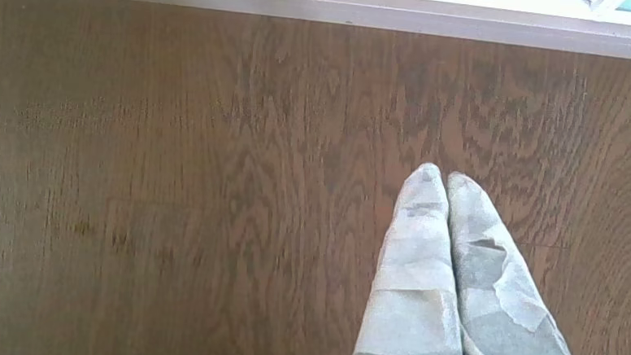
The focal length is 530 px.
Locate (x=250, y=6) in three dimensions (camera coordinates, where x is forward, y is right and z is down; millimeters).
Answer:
(601, -68, -186)

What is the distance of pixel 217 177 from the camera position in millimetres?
608

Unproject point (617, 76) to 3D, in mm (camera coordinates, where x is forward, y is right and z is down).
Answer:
(554, 341, -115)

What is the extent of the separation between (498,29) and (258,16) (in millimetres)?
267

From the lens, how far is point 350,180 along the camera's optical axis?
1.929 feet

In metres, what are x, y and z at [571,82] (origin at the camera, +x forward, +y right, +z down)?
(0.561, 0.288, -0.108)

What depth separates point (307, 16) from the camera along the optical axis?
0.600 metres

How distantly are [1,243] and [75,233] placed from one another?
0.275 ft

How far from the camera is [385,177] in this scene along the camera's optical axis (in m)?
0.583

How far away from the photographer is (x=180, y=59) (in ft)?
2.041

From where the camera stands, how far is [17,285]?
2.062 ft

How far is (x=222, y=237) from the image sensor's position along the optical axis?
60.2cm

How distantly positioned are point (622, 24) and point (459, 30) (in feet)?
0.546

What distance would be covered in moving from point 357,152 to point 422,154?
7.3cm

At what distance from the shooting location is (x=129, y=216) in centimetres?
61.8

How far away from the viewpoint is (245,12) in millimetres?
613

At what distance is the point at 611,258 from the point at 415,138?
263mm

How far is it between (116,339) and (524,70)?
548mm
